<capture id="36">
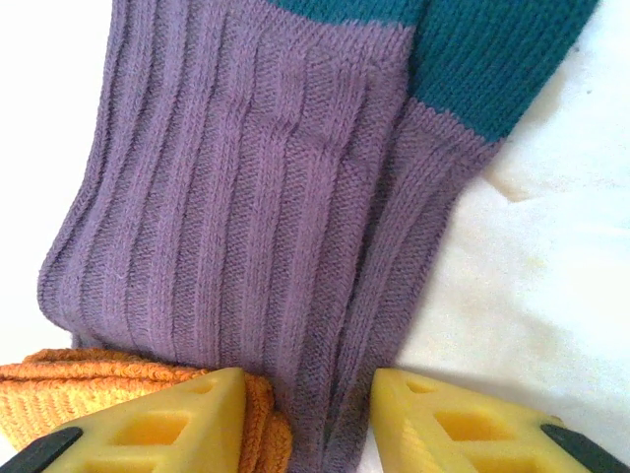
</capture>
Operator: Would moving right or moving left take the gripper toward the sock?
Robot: Left.
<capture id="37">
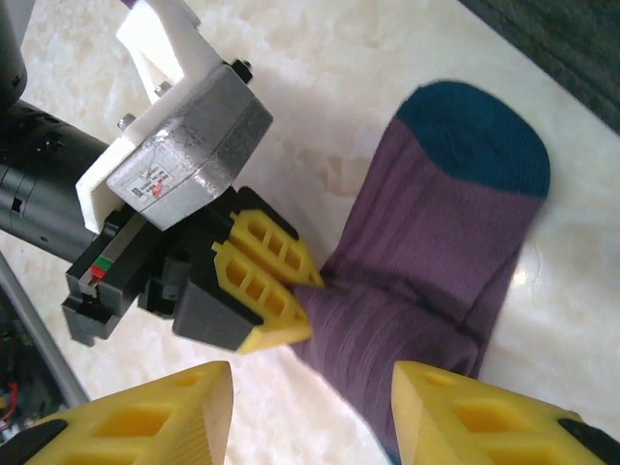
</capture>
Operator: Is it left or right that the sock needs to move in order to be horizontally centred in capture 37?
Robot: Left.
